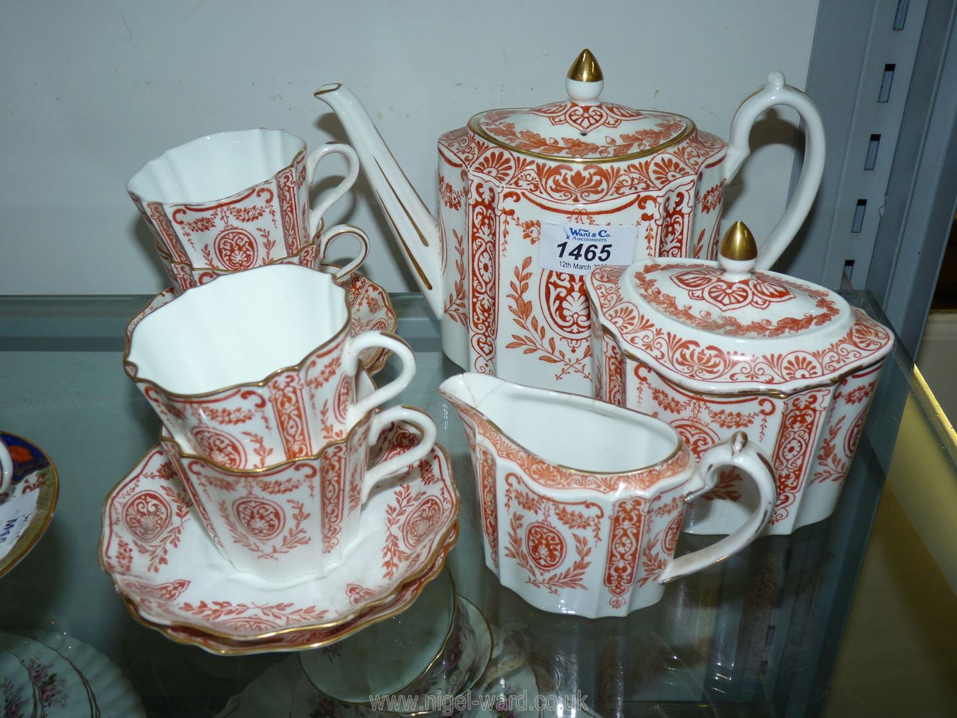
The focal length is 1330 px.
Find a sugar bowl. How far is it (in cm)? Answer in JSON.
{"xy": [742, 371], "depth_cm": 52.5}
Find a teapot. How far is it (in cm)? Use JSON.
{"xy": [563, 215], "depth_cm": 59.1}
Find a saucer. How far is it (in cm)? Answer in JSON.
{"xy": [249, 602], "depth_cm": 52.7}
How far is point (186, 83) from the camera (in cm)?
71.8
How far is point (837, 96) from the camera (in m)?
0.70
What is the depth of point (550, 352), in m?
0.64
